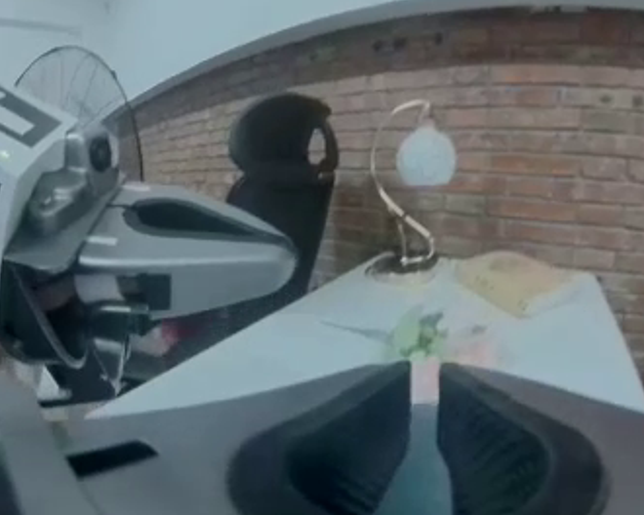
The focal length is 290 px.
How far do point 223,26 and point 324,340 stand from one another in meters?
1.168

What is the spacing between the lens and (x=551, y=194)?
21.93 inches

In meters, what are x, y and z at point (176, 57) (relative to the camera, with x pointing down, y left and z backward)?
(-0.860, 0.731, -1.206)

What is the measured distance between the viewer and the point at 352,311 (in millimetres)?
556

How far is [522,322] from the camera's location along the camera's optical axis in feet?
1.378

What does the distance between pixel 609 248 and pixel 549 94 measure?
43.4cm

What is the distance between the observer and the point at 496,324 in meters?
0.433

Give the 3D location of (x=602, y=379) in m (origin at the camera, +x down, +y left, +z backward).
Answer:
(0.179, -0.340, -0.256)

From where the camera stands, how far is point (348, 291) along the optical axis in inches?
25.16

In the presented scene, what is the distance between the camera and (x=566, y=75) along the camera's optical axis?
447 mm

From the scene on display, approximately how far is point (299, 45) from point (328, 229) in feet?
2.167

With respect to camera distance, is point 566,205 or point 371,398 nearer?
point 371,398

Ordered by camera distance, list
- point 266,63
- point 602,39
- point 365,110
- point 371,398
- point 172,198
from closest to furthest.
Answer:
point 371,398
point 172,198
point 602,39
point 365,110
point 266,63

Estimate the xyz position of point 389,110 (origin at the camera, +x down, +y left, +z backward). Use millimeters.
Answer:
(-430, -175, -778)

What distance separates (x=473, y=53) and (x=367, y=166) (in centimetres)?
45.1

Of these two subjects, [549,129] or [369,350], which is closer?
[369,350]

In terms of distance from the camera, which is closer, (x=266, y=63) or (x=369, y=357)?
(x=369, y=357)

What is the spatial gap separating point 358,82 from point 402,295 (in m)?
0.660

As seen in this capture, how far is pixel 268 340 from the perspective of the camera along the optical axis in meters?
0.496

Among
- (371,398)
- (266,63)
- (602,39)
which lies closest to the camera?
(371,398)

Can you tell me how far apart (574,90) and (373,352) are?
0.739 metres

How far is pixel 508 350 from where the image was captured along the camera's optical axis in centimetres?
36.7

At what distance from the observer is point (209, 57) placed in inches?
40.89
